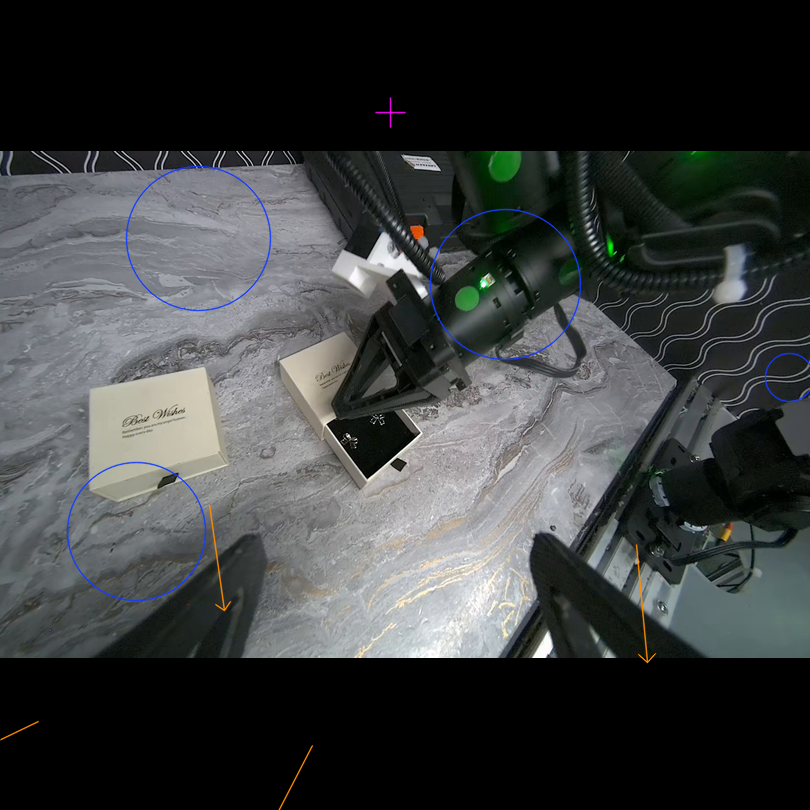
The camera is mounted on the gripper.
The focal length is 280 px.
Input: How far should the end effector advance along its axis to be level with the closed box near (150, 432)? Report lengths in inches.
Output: 4.7 inches.
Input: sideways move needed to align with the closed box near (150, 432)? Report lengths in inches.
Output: Left 7.5 inches.
